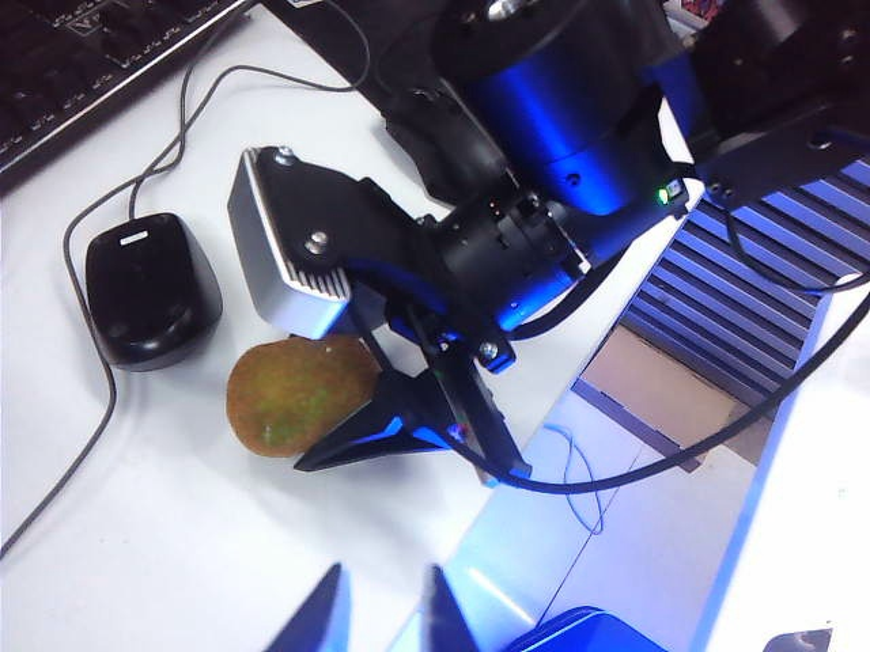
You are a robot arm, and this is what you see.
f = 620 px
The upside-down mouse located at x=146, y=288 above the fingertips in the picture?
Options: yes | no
yes
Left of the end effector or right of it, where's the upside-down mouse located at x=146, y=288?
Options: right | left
left
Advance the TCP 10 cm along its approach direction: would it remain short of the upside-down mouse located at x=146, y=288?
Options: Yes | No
Yes
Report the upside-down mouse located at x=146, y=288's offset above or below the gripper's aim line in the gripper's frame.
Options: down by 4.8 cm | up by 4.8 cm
down by 4.8 cm
